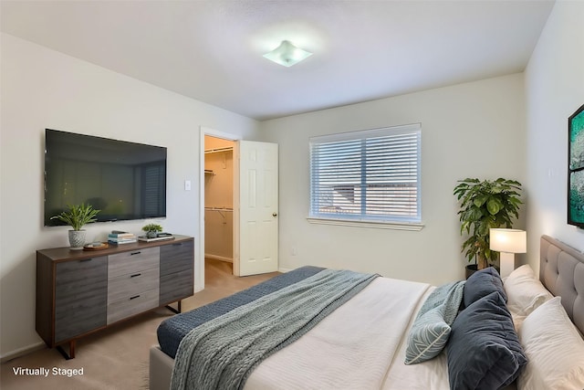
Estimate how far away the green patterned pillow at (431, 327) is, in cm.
130.1
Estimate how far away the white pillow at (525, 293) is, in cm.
162.3
